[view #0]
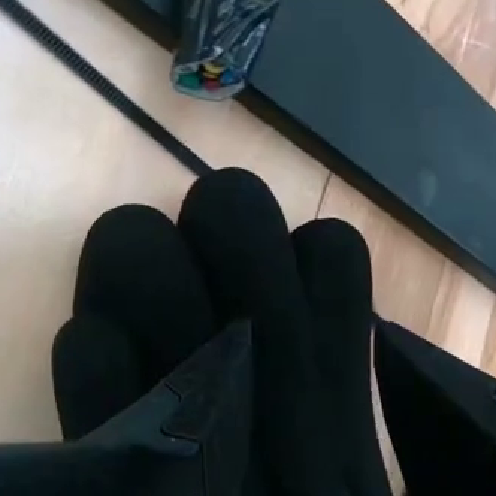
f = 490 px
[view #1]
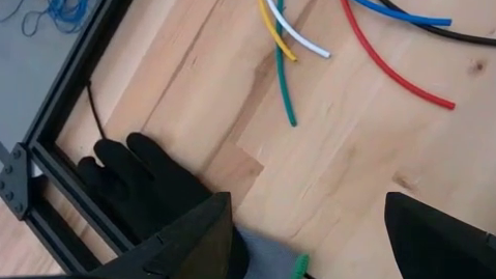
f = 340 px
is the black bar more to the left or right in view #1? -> left
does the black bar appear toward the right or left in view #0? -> right
